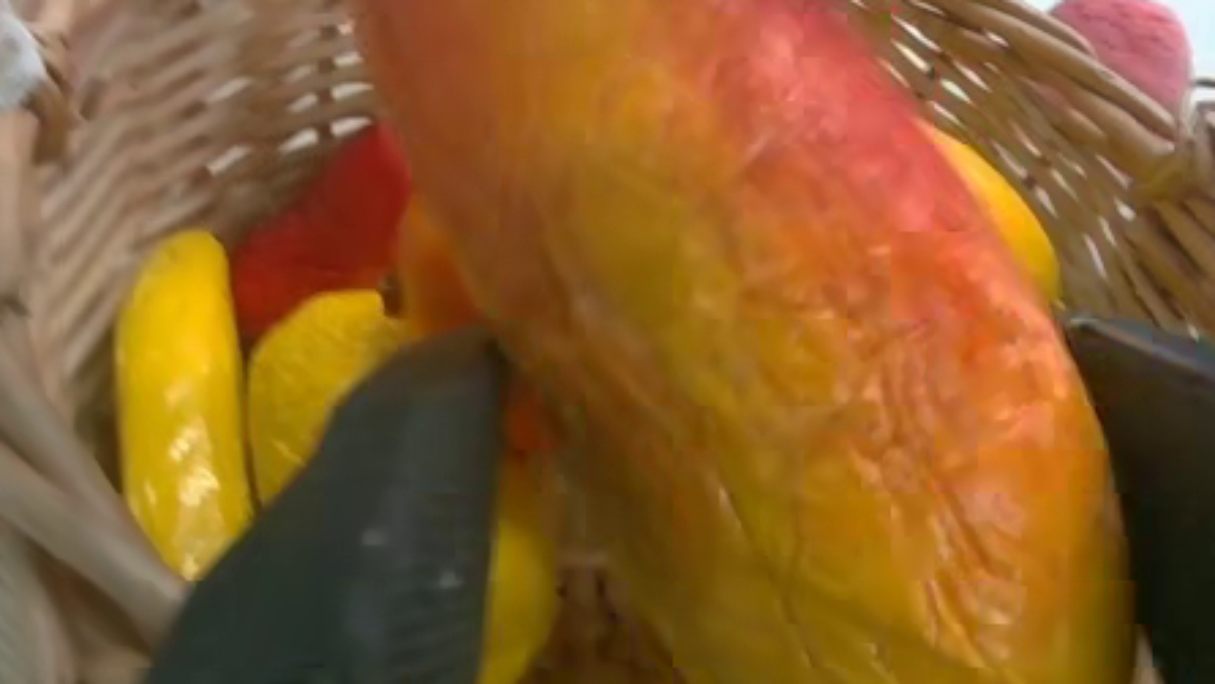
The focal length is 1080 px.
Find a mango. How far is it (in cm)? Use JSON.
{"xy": [755, 361], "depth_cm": 7.8}
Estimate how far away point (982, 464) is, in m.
0.08
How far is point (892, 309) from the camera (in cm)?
8.0
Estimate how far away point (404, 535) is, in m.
0.07
